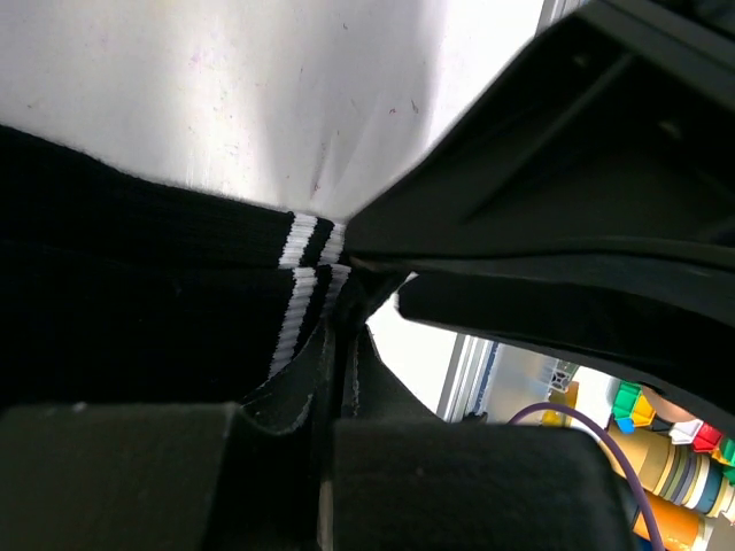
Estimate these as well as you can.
The distance between the lens and pixel (557, 126) is 0.09 m.
The distance between the lens and pixel (304, 383) is 0.09 m.
The distance between the lens and pixel (424, 170) is 0.12 m.
The distance between the lens and pixel (332, 57) is 0.12 m.
The distance between the lens and pixel (518, 312) is 0.14 m.
The distance between the lens and pixel (54, 468) is 0.03 m.
